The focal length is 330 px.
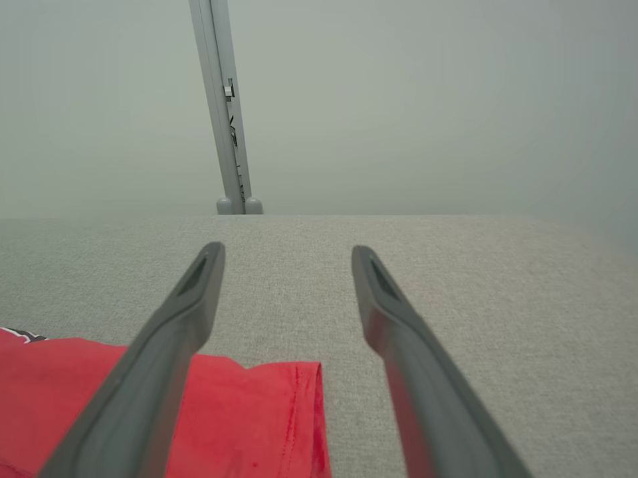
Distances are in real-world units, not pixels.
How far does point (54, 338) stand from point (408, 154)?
2.116 feet

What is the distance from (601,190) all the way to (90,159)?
113.1 cm

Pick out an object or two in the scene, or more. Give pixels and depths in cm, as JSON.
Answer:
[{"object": "garment", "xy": [67, 391], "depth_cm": 20.5}]

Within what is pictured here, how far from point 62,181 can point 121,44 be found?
15.37 inches

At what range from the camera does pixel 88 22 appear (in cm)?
54.9

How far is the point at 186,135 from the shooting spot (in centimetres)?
67.2

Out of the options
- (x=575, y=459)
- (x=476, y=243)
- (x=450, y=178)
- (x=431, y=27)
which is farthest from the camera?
(x=450, y=178)

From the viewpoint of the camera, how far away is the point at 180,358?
2.74 inches

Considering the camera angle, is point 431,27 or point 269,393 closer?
point 269,393

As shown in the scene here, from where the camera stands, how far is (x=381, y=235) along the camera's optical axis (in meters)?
0.40

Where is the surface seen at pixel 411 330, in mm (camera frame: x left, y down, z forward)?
(-21, 21, 77)

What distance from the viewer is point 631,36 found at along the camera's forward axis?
541 millimetres

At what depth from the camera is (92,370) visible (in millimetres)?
217

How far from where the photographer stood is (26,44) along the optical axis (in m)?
0.57

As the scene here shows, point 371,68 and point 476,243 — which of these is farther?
point 371,68

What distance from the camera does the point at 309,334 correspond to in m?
0.26

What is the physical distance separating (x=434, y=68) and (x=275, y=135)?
321 mm

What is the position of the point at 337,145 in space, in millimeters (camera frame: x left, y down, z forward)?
(-38, -196, 675)
